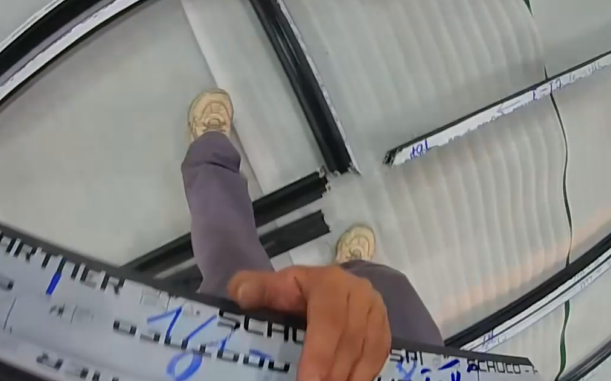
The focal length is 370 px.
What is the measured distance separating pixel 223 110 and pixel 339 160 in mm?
348

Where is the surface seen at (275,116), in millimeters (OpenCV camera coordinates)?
(-80, -207, 1025)

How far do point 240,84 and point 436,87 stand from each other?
1.930ft

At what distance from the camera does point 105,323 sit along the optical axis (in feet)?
0.61

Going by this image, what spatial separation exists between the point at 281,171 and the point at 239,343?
2.814ft

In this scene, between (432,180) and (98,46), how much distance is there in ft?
3.56

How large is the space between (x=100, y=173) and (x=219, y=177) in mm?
439

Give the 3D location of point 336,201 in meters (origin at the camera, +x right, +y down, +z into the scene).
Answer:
(0.092, 0.033, 1.110)

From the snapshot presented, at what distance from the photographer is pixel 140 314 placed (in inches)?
8.37

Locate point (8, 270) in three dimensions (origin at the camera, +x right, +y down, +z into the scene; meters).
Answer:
(-0.184, 0.048, 0.172)

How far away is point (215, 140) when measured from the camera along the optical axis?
92.9cm

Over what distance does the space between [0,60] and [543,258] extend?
6.880ft

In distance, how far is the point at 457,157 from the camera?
1103 mm

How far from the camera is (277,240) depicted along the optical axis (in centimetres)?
110.8

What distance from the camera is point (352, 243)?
44.13 inches

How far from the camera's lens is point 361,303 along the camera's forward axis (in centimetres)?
25.1

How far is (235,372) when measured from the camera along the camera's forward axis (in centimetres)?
21.3

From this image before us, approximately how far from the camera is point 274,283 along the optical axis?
0.27m
